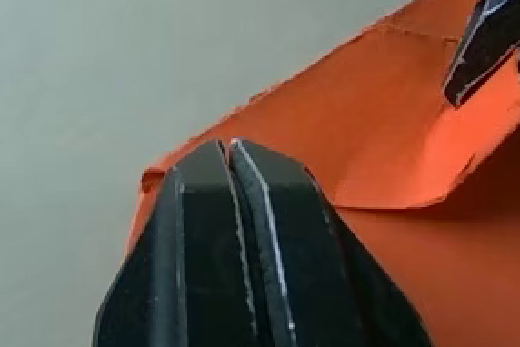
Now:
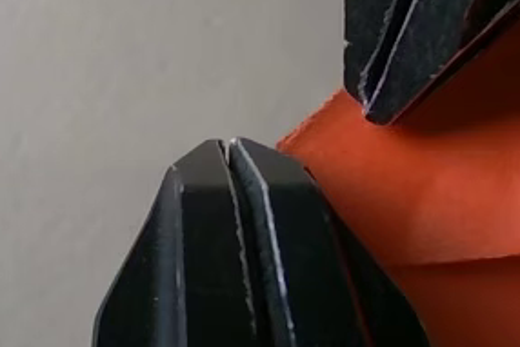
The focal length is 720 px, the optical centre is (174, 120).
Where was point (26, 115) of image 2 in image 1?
[52, 48]
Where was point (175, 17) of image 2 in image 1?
[186, 0]
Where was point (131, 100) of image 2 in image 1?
[140, 54]
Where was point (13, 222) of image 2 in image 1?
[28, 126]
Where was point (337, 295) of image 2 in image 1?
on the gripper
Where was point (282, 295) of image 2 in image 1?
on the gripper
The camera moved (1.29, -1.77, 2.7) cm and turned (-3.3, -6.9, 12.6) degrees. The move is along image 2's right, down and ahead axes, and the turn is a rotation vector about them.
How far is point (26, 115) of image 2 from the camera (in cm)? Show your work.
Match in image 1: (52, 48)
Lens distortion: small
With the camera's turn undone = (52, 48) rotated by (3.3, 6.9, -12.6) degrees = (122, 26)
Disparity in x = 122 - 26 = 96 px
Pixels from centre = 122 - 174 = -52 px
Depth = (focal length * move right - pixels from centre * move ahead) / disparity = (720 * 1.29 - (-52) * 2.7) / 96 = (928.8 - (-140.4)) / 96 = 1069.2 / 96 = 11.1 cm
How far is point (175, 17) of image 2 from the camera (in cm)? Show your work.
Match in image 1: (186, 0)
Lens distortion: small
With the camera's turn undone = (186, 0) rotated by (3.3, 6.9, -12.6) degrees = (242, -53)
Disparity in y = -53 - 17 = -70 px
Pixels from centre = -53 - 120 = -173 px
Depth = (focal length * move down - pixels from centre * move ahead) / disparity = (720 * (-1.77) - (-173) * 2.7) / (-70) = (-1274.4 - (-467.1)) / (-70) = -807.3 / (-70) = 11.5 cm
